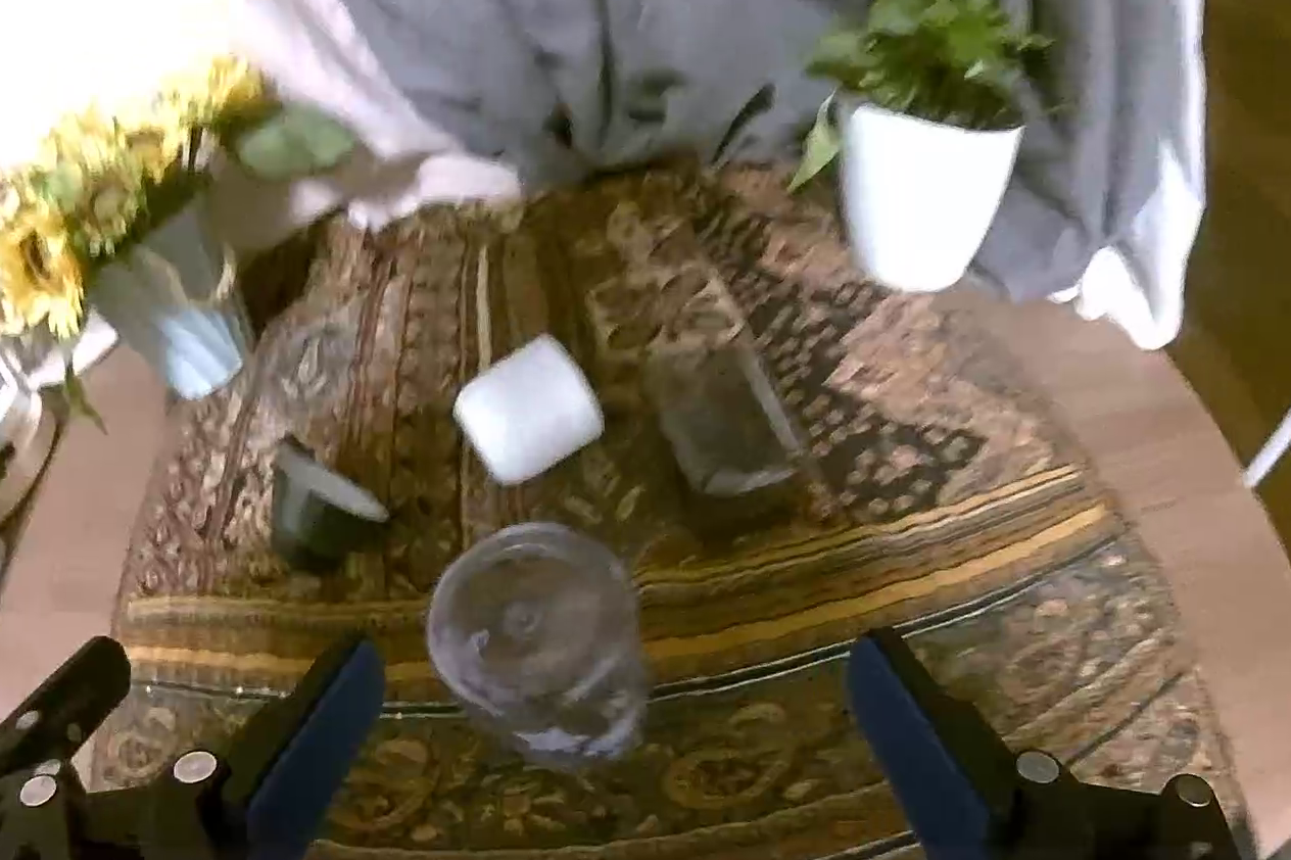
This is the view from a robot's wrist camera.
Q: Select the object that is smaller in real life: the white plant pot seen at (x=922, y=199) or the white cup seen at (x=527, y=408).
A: The white cup
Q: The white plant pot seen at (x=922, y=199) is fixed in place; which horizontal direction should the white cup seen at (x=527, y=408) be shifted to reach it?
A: Right
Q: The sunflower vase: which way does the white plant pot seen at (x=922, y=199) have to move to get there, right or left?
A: Left
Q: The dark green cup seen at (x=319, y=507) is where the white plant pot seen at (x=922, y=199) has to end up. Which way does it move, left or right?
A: Left
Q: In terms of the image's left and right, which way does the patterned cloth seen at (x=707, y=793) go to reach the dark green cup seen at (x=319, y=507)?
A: Left
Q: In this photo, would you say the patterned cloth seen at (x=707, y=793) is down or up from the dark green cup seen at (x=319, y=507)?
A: Down
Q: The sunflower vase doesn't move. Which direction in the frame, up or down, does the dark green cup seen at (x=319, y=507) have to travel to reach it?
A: Up
